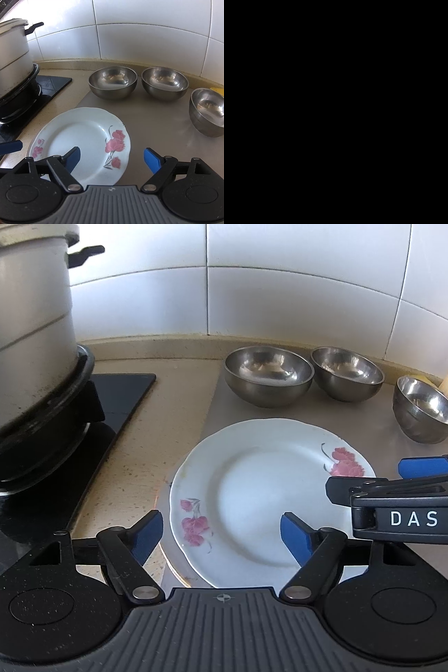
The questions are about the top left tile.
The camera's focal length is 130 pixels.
The distance of the spot at pixel (198, 204) from the grey mat located at (171, 138) is about 8 inches.
The range from the camera to the grey mat located at (171, 138) is 8 inches.
Seen from the camera, the spot at pixel (187, 130) lies at a depth of 9 inches.
The real-world distance between the spot at pixel (15, 125) and the spot at pixel (179, 169) is approximately 14 inches.
Between the spot at pixel (73, 101) and the spot at pixel (198, 204), the one that lies farther from the camera is the spot at pixel (73, 101).
The depth offset of the spot at pixel (15, 125) relative to the spot at pixel (109, 182) is 5 inches.
The range from the camera to the spot at pixel (168, 53) is 12 inches.
Along the camera's viewing axis, the spot at pixel (179, 169) is 3 inches out.
